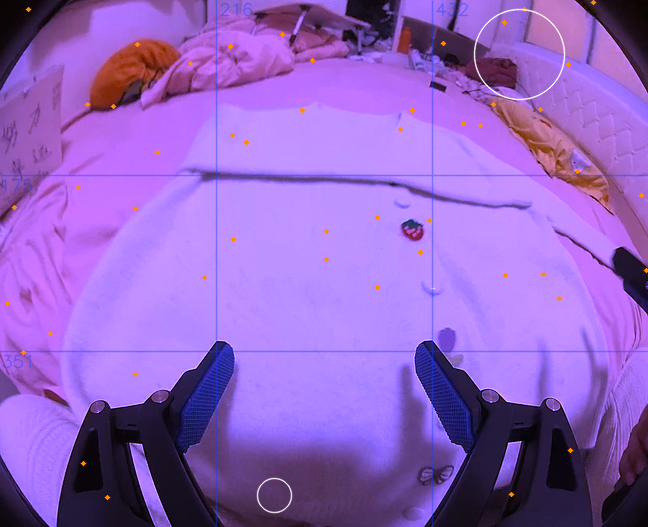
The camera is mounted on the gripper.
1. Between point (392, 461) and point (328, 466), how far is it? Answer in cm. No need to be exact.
4 cm.
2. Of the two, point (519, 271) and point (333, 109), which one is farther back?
Point (333, 109).
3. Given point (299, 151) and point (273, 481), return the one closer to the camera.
Point (273, 481).
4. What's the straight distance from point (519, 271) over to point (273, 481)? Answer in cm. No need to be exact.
26 cm.
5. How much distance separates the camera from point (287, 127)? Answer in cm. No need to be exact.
29 cm.
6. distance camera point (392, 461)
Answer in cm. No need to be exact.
10 cm.
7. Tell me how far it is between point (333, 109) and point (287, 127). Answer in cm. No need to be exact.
14 cm.
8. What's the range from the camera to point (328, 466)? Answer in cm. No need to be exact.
10 cm.
